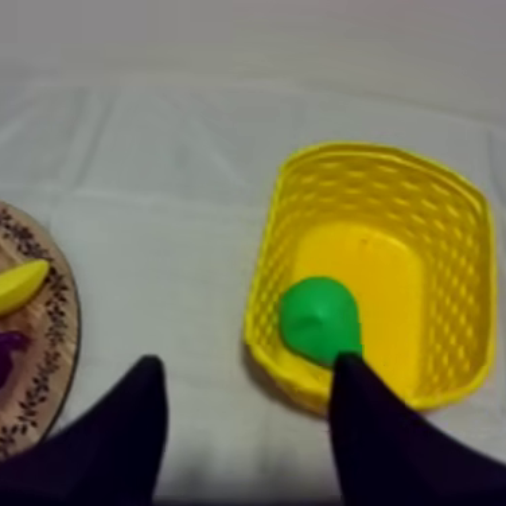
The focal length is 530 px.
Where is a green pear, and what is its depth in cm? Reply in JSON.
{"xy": [316, 319], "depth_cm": 38.5}
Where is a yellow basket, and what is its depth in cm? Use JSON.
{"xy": [381, 163], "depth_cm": 42.6}
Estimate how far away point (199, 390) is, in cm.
41.2
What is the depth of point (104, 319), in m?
0.43
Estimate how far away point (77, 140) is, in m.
0.53
